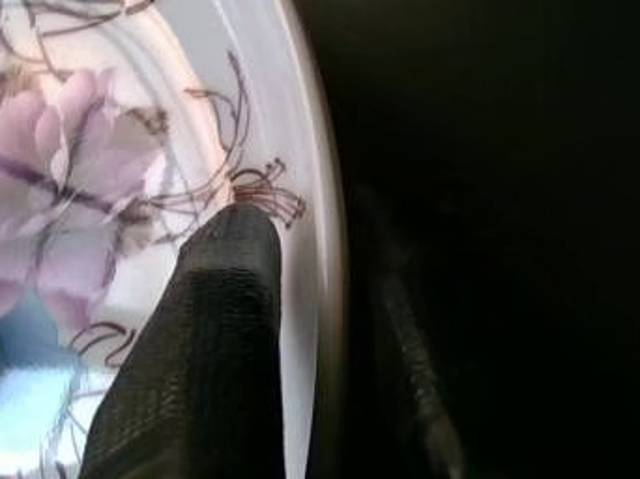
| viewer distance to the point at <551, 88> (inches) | 4 |
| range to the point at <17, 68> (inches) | 6 |
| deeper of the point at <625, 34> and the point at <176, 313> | point at <625, 34> |
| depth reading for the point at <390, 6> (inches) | 5 |
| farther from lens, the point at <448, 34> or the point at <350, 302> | point at <448, 34> |
